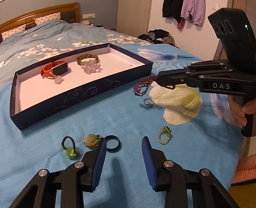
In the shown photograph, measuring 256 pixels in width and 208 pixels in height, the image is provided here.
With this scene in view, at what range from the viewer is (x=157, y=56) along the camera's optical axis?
385 millimetres

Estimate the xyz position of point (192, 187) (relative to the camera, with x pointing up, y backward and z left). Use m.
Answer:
(-0.053, -0.060, -0.042)

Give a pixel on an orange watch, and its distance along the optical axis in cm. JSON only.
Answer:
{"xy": [54, 70], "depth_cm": 23.8}

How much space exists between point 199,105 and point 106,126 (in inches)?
7.26

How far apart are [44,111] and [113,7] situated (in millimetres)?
2755

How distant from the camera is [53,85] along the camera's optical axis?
22.8 centimetres

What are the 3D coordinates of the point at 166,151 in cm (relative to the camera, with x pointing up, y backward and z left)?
(-6.1, -14.6, -4.9)

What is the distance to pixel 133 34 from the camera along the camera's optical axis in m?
2.12

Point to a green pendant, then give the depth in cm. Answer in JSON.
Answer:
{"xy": [92, 140], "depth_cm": 14.1}

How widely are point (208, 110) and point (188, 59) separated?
29.2cm

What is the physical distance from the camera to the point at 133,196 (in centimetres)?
10.3

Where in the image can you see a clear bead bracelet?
(91,67)

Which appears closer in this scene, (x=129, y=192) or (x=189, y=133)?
(x=129, y=192)

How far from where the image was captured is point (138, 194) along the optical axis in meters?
0.10

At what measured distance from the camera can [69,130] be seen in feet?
0.51

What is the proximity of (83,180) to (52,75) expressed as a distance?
242mm

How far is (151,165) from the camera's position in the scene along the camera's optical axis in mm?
78

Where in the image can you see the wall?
(159, 0)

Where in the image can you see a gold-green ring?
(164, 133)

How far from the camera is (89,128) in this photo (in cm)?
16.3

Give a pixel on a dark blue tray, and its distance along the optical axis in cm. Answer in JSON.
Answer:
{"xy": [82, 95], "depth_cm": 19.2}

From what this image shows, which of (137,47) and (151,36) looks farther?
(151,36)

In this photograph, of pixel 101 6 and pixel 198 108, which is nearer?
pixel 198 108
